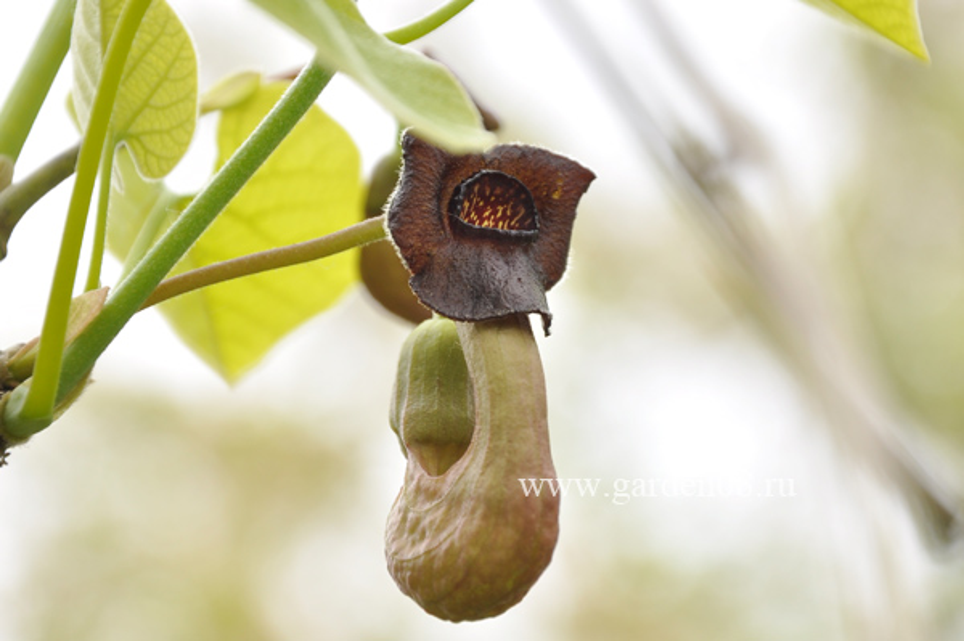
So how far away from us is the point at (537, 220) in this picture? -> Approx. 23.3 centimeters
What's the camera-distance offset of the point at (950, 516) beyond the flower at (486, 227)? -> Approx. 8.7 centimeters
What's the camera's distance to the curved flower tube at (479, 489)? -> Approx. 20.8 centimeters
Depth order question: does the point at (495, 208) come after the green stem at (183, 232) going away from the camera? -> Yes
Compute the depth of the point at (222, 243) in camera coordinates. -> Approx. 30.6 centimeters
